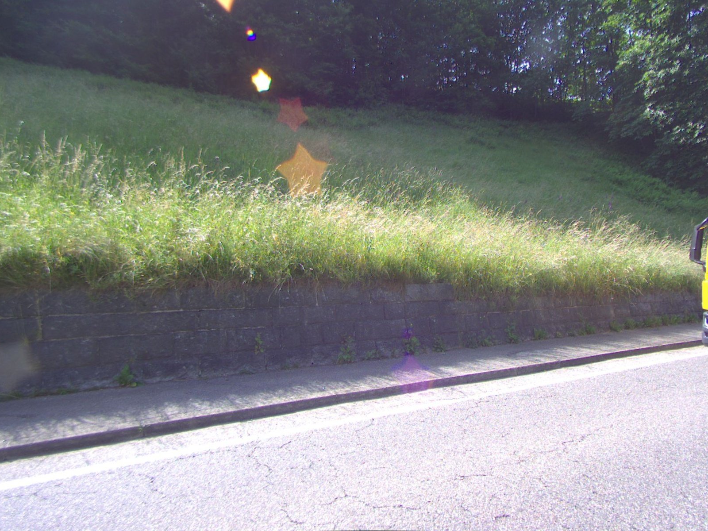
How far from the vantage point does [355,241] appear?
771cm

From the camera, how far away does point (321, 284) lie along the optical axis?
6.97m

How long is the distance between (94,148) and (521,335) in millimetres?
10513

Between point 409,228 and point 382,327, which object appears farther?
point 409,228

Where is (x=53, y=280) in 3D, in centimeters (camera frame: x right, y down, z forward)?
(-356, 18, 537)

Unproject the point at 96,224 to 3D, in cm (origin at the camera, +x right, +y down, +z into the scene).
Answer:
(-331, -50, 579)

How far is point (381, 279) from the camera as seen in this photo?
7486mm

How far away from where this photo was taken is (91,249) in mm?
5686

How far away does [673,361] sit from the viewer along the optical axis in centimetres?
694

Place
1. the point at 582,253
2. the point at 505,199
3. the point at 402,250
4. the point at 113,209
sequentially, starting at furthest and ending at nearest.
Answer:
the point at 505,199, the point at 582,253, the point at 402,250, the point at 113,209

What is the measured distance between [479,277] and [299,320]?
3.93 m

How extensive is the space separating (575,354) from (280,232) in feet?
17.5

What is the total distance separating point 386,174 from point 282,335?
11.1 metres

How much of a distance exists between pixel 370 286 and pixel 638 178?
33.0 meters

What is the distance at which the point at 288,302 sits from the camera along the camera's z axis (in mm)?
6655

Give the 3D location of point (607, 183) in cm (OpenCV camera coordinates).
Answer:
(1784, -554, 2982)

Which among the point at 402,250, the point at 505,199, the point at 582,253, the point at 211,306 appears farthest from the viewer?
the point at 505,199

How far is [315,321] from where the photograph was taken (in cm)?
681

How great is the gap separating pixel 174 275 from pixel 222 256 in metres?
0.73

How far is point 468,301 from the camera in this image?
8.34m

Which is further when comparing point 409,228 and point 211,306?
point 409,228

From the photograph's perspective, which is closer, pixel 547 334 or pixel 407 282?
pixel 407 282

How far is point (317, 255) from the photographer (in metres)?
7.23
